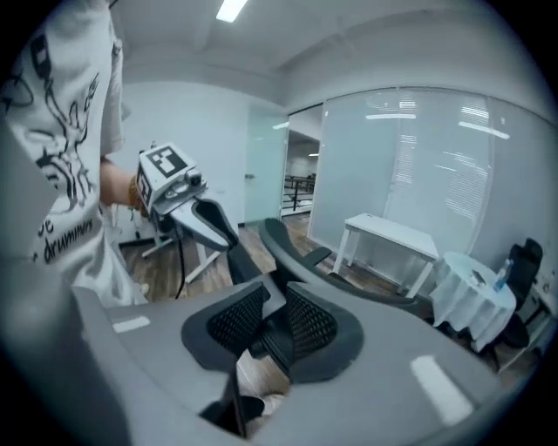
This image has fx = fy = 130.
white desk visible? yes
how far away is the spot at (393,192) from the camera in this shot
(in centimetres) approx. 136 cm
